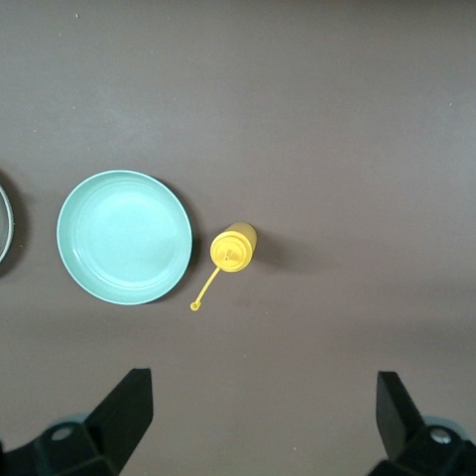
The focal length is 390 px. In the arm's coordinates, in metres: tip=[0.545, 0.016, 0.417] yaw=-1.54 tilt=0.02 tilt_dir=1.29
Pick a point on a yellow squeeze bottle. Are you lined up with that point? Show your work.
Yellow squeeze bottle: pixel (232, 250)
Where the gripper would land: (288, 248)
Error right in the picture: about -0.059 m
Error up in the picture: about 0.019 m
Picture right, in the arm's axes = (cos(yaw), sin(yaw)) = (cos(-1.54), sin(-1.54)) = (0.031, -1.000)
Picture up, in the arm's axes = (-sin(yaw), cos(yaw)) = (1.000, 0.031)
Move = error right * picture right + error up * picture up = -0.059 * (0.031, -1.000) + 0.019 * (1.000, 0.031) = (0.017, 0.060) m
New position = tip + move = (0.545, 0.016) + (0.017, 0.060) = (0.562, 0.076) m
Distance to move = sqrt(0.017^2 + 0.060^2) = 0.062 m
Lined up (within 0.02 m)? 0.062 >= 0.02, so no
